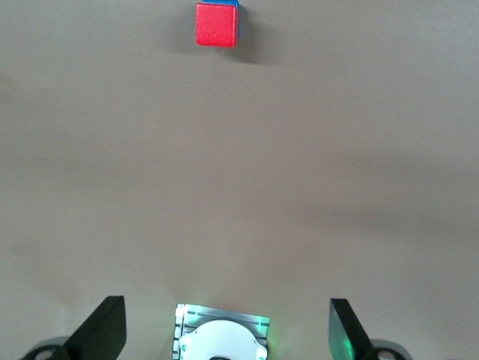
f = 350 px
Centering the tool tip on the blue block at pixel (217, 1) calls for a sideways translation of 4 cm left.
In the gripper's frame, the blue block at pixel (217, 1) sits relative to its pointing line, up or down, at 27 cm up.
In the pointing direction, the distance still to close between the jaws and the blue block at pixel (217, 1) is 35 cm.
